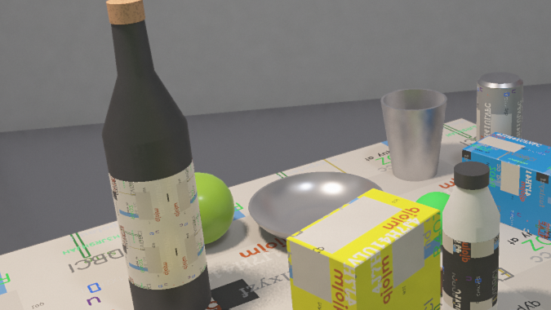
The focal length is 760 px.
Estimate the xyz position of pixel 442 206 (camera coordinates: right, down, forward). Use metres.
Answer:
(0.173, 0.054, 0.779)

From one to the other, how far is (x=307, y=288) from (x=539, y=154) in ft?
1.310

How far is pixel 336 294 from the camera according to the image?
1.672 ft

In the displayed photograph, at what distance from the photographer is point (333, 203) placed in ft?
2.971

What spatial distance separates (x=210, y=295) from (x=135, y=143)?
18.8 centimetres

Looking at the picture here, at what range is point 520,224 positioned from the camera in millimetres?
818

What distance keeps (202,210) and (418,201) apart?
0.229m

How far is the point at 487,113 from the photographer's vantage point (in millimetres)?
882

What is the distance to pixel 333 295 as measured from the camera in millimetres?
513

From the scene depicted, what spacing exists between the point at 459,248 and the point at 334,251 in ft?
0.613

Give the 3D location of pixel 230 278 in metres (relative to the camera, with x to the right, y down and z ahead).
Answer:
(-0.046, 0.127, 0.785)

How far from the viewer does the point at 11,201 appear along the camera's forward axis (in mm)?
2814

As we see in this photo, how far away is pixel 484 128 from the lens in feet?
2.930

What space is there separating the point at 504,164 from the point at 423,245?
307 millimetres

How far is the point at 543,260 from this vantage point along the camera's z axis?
76.2cm

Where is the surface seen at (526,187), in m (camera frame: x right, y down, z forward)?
(0.267, 0.034, 0.795)

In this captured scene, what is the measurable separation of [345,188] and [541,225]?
0.762ft

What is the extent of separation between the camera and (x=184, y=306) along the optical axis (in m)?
0.717
